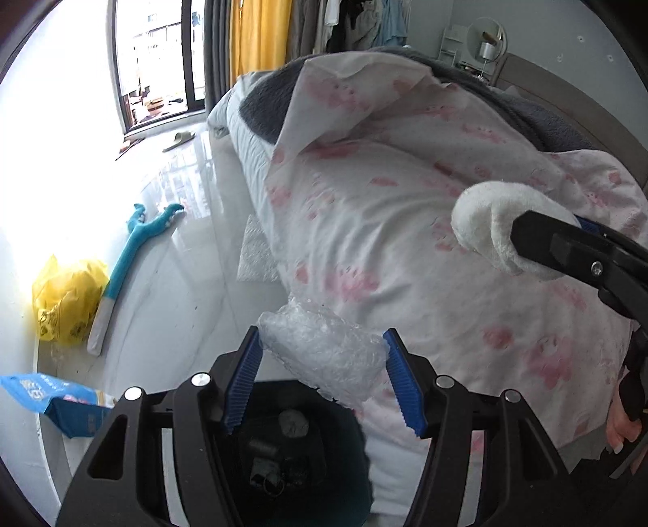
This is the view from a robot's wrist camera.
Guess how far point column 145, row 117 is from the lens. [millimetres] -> 1652 millimetres.
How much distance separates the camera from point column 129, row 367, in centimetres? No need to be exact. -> 48 centimetres.
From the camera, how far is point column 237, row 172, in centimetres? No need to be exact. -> 105 centimetres.
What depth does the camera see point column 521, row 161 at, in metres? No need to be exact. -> 0.26 metres.
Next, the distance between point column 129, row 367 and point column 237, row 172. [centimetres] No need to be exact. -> 92 centimetres.
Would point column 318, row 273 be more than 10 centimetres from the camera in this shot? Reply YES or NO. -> YES.
